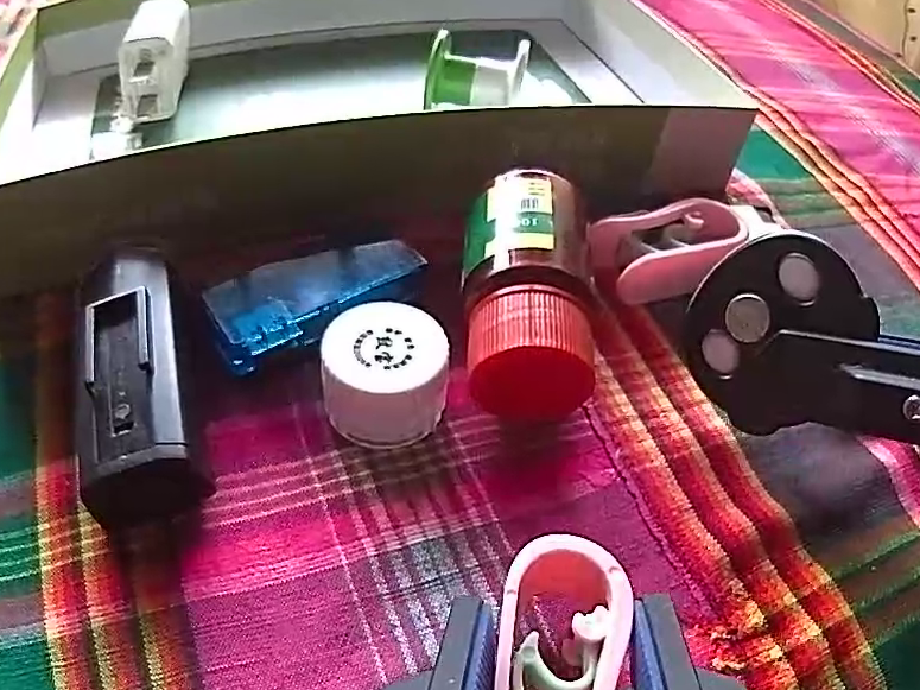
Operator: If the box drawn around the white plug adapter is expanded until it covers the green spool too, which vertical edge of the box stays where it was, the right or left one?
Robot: left
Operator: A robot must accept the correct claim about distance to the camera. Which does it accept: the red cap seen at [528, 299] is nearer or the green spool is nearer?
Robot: the red cap is nearer
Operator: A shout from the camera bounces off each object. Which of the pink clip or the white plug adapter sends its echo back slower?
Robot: the white plug adapter
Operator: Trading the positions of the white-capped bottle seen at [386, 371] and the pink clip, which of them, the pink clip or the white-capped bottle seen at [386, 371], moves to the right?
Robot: the white-capped bottle
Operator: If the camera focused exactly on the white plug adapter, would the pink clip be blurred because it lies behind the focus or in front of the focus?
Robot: in front of the focus
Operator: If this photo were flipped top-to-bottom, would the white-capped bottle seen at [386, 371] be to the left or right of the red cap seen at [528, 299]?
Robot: left
